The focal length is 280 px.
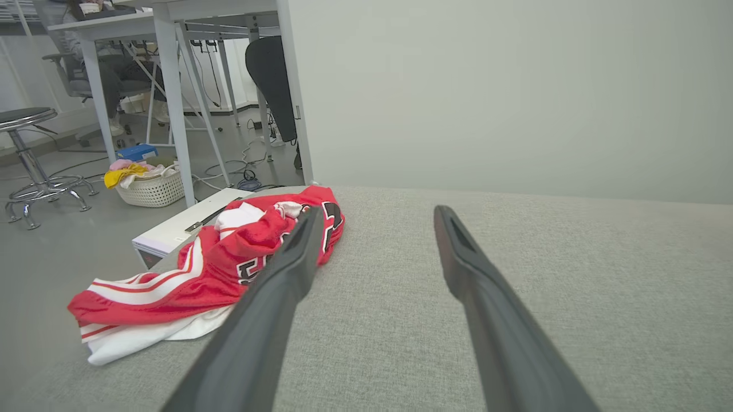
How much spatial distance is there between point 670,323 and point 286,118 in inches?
54.82

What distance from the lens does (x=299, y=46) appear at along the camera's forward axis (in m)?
0.640

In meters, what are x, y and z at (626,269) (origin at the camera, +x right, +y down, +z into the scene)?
(0.274, 0.076, 0.282)

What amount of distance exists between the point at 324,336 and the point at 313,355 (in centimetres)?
1.7

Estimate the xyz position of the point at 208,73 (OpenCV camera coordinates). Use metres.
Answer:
(-1.374, -1.088, 2.418)

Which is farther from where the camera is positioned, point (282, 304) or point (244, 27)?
point (244, 27)

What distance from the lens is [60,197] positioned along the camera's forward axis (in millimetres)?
1438

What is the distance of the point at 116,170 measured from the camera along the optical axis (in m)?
1.230

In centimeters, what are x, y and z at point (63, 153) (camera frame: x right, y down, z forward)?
(-237.4, -34.1, 208.7)

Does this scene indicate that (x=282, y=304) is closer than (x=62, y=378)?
Yes

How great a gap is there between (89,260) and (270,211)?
1.156 metres

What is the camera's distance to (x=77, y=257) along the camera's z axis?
0.969 m

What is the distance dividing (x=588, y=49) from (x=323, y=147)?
61.5 cm

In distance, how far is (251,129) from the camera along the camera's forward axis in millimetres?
2419

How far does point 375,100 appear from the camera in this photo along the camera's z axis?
0.662 meters

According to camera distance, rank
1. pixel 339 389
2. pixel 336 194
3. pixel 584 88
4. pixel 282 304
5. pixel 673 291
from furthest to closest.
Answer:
pixel 584 88
pixel 336 194
pixel 673 291
pixel 339 389
pixel 282 304

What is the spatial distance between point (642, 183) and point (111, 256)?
63.36 inches

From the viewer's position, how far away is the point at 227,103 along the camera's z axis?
2689 mm

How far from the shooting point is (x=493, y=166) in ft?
2.214

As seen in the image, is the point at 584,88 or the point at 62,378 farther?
the point at 584,88

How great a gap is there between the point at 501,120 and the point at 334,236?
1.622ft

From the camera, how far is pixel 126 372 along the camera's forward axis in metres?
0.224

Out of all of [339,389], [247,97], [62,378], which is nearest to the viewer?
[339,389]
